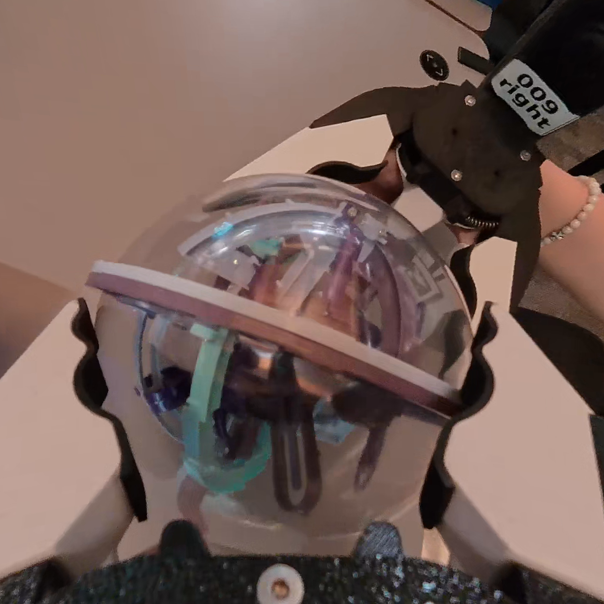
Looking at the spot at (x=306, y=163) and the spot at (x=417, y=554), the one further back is the spot at (x=417, y=554).
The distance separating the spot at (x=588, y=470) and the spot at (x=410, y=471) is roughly six centimetres.
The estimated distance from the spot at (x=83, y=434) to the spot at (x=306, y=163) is sixteen centimetres.
